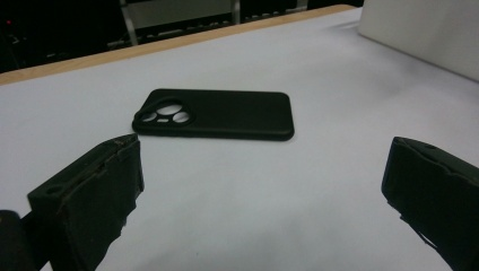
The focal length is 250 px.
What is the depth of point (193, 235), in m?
0.171
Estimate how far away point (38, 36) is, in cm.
153.9
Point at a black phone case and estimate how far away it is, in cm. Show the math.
Pixel: (220, 114)
Opposite edges: (140, 111), (292, 117)
Span in pixels = √((292 − 140)² + (117 − 111)²) = 152 px
Real span ≈ 16.0 cm
Distance from the camera = focal length × real span / span in pixels = 250 × 16.0 / 152 = 26.3 cm
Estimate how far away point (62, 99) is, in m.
0.296
